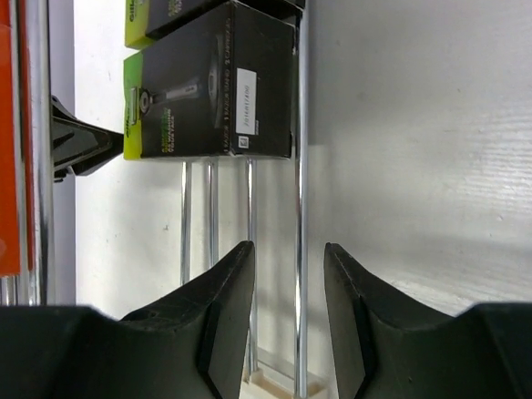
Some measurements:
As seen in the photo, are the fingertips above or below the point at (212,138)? Below.
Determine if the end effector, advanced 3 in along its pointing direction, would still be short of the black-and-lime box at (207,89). Yep.
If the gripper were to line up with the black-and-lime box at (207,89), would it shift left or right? Left.
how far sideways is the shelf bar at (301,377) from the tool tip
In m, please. 0.012 m right.
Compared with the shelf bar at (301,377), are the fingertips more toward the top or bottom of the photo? Top.
